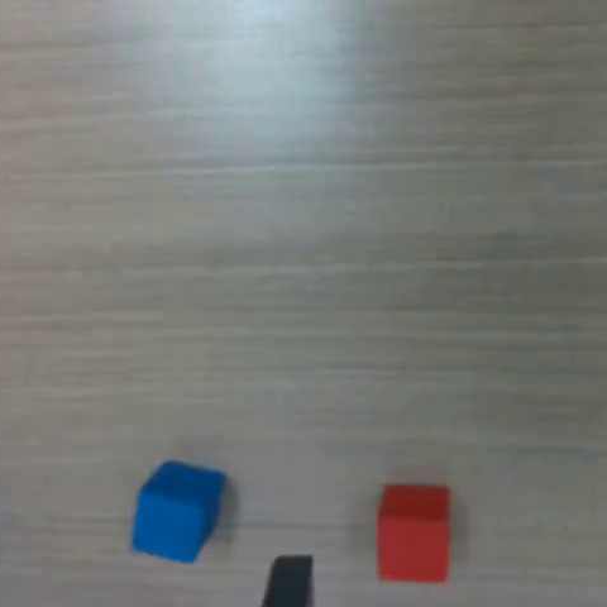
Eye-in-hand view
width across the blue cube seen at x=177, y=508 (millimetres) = 33
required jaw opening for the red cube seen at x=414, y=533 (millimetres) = 26
